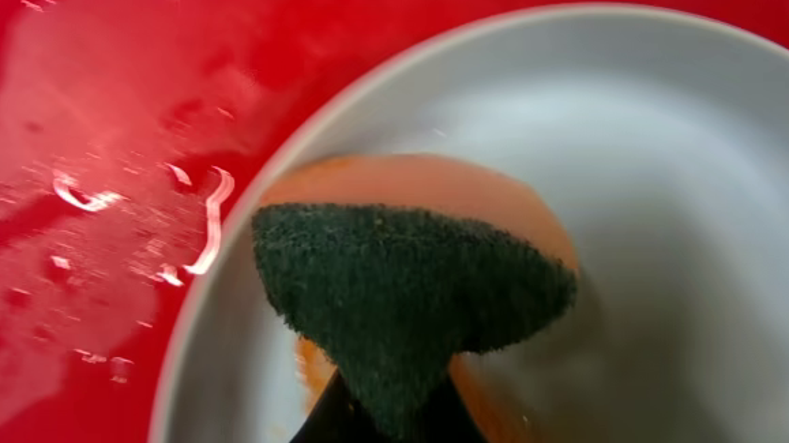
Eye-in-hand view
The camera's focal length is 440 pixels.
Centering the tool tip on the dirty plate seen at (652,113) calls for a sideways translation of 0.06 meters right.
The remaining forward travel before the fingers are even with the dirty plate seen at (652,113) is 0.04 meters.
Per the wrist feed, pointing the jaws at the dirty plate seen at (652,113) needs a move up.
